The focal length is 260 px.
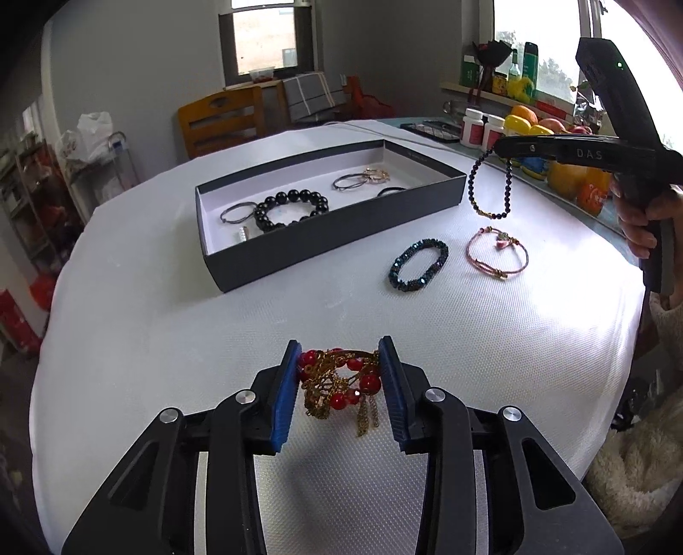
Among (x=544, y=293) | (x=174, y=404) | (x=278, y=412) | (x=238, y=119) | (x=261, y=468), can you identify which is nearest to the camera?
(x=278, y=412)

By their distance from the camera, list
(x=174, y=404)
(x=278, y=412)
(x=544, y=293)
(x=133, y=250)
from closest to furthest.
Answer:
(x=278, y=412)
(x=174, y=404)
(x=544, y=293)
(x=133, y=250)

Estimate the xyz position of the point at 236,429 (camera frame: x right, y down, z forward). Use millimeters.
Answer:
(-29, 40, 60)

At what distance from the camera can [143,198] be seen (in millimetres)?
391

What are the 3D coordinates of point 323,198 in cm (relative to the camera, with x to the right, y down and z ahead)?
(-2.0, -9.4, 28.3)

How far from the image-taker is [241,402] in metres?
0.071

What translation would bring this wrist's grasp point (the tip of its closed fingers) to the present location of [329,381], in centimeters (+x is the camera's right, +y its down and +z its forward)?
(-0.5, 0.7, -2.5)

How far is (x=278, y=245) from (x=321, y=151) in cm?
21.0

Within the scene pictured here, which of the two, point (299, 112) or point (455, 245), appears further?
point (299, 112)

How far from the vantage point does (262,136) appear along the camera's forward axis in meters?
1.078

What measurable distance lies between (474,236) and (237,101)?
4.039ft

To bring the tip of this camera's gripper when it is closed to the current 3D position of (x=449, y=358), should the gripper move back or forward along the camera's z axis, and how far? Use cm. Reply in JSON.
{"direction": "forward", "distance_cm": 3.0}

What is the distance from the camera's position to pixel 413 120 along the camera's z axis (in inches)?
27.09

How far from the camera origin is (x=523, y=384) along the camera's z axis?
13.9 centimetres

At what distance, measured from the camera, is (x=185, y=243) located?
267 millimetres

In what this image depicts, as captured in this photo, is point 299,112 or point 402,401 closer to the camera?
point 402,401

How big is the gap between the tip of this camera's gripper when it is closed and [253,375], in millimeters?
69

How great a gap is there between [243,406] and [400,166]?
15.38 inches

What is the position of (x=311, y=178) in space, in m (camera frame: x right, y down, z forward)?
(-0.043, -0.149, 0.358)

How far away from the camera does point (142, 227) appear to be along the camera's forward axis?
30.8cm

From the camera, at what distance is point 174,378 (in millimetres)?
153

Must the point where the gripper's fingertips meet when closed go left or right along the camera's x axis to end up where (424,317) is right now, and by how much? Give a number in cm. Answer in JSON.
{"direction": "right", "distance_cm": 6.2}

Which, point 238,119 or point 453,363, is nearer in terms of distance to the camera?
point 453,363

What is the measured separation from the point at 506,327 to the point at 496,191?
0.264 m

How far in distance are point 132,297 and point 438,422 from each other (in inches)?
11.27

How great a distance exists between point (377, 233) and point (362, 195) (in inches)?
3.13

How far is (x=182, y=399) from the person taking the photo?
0.465ft
